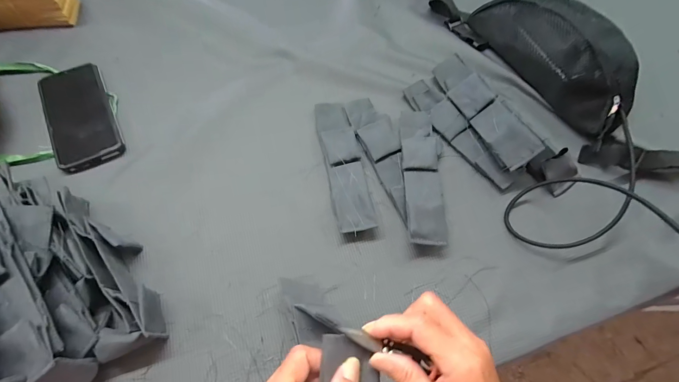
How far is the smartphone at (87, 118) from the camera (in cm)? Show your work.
Edge pixels: (64, 70), (94, 167)
Physical span across the view ≈ 13.5 cm
Span in pixels = √((94 − 64)² + (167 − 70)²) = 102 px
Focal length ≈ 330 px
Distance = focal length × physical span ÷ span in pixels = 330 × 13.5 ÷ 102 = 43.7 cm
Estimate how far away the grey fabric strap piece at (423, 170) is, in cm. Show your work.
Edge pixels: (414, 111), (429, 245)
Physical span across the view ≈ 17.5 cm
Span in pixels = √((429 − 414)² + (245 − 111)²) = 135 px
Distance = focal length × physical span ÷ span in pixels = 330 × 17.5 ÷ 135 = 42.8 cm
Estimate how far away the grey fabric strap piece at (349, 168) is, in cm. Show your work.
Edge pixels: (328, 103), (359, 231)
Physical span across the view ≈ 17.5 cm
Span in pixels = √((359 − 328)² + (231 − 103)²) = 132 px
Distance = focal length × physical span ÷ span in pixels = 330 × 17.5 ÷ 132 = 43.8 cm
